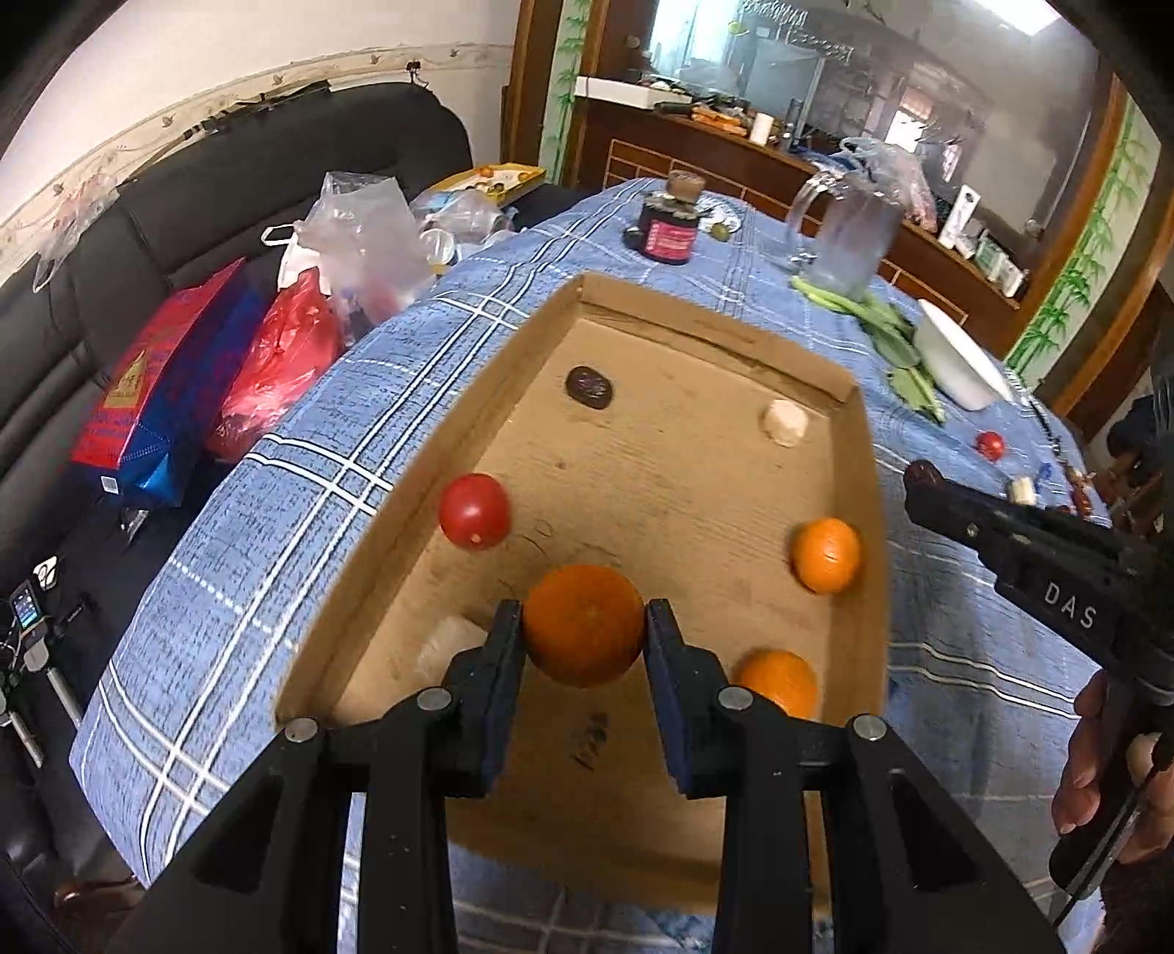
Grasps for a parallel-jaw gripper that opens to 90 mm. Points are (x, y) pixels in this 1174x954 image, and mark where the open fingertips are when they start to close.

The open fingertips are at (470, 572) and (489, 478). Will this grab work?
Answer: Yes

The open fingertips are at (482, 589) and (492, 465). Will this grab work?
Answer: Yes

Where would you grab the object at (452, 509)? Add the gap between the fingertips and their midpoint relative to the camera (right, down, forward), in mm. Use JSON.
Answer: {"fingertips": [[462, 596], [502, 462]], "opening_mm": 69, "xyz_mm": [-44, 13, 190]}

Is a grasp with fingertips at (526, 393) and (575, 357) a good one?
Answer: No

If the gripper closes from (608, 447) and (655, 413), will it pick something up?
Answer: No

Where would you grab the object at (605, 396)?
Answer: [[544, 379], [630, 417]]

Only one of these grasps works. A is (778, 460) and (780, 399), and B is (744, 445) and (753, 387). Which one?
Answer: A

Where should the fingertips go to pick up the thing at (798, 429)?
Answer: [[750, 406], [812, 451]]

